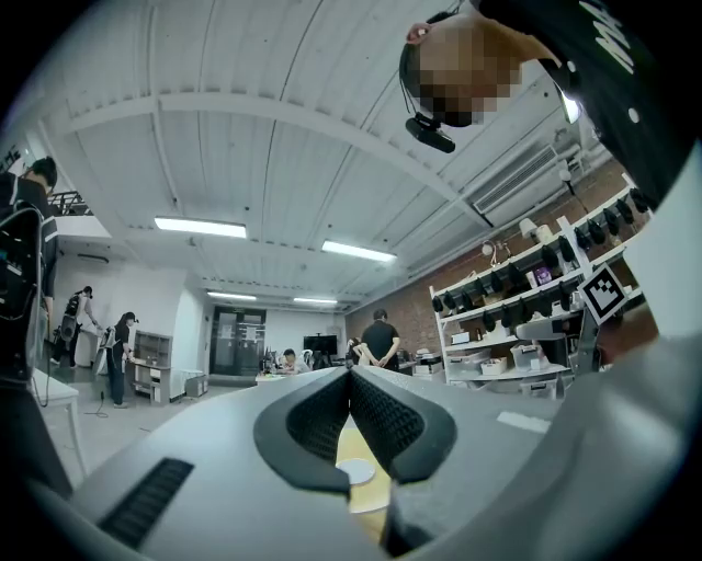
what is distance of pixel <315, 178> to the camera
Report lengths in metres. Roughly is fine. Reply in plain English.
About 1.6 m.

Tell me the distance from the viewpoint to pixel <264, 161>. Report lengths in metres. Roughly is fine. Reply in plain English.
The camera is 1.4 m from pixel <264, 161>.

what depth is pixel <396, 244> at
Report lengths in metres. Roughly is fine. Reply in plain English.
Looks like 3.0 m.

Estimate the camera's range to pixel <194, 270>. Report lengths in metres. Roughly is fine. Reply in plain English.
3.1 m or so.

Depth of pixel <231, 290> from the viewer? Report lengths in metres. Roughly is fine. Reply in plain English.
Looks like 3.9 m.

